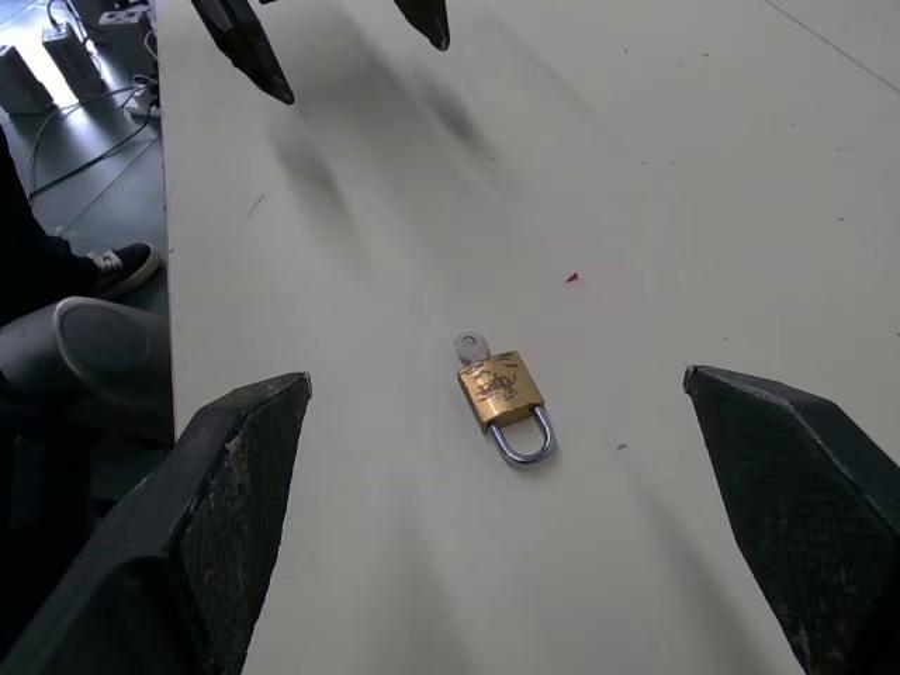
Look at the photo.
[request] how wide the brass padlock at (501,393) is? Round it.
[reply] 1 in
